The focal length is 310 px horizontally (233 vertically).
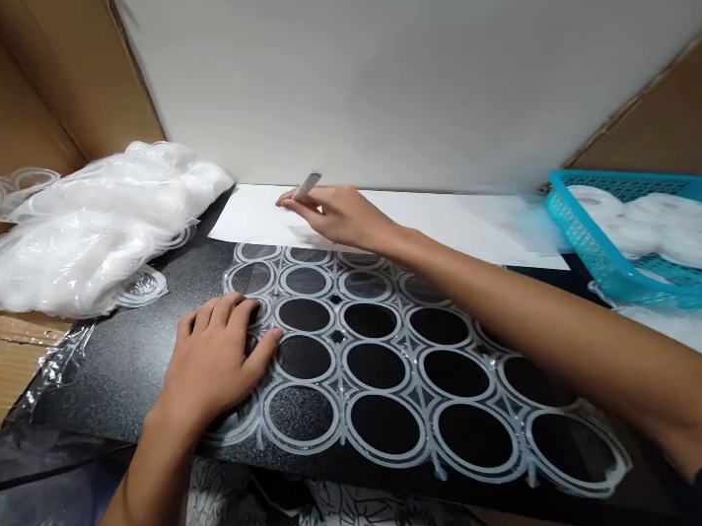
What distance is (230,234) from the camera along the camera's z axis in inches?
16.97

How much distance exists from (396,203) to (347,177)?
0.11 meters

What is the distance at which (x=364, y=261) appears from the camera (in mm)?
437

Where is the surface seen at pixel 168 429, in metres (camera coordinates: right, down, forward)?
(-0.140, 0.174, 0.223)

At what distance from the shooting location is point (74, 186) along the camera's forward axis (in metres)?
0.28

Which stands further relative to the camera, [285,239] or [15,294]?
[285,239]

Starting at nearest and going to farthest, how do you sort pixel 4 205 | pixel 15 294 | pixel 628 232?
pixel 15 294
pixel 4 205
pixel 628 232

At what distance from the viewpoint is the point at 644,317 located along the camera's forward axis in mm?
416

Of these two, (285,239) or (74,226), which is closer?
(74,226)

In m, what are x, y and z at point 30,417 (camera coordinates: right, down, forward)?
(-0.295, 0.197, 0.231)

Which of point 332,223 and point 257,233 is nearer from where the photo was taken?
point 332,223

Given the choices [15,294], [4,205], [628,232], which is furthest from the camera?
[628,232]

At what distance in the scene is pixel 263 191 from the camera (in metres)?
0.53

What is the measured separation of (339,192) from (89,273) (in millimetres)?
310

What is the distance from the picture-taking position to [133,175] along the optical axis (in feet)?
1.21

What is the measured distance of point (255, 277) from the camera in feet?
1.28

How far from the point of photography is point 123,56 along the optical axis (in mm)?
303

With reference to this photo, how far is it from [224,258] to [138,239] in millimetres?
119

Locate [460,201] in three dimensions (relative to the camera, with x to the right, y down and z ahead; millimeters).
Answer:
(178, -145, 601)

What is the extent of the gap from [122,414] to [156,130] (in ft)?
1.64

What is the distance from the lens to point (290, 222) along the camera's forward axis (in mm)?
477

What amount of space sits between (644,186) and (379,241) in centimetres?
46.2

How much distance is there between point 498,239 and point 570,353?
12.02 inches
